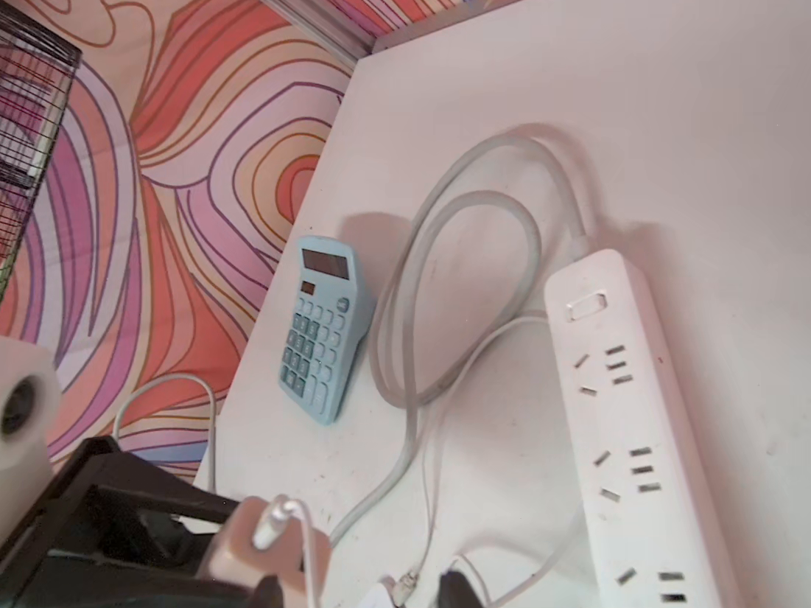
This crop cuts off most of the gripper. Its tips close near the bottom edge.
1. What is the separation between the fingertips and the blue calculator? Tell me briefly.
Approximately 34.6 cm.
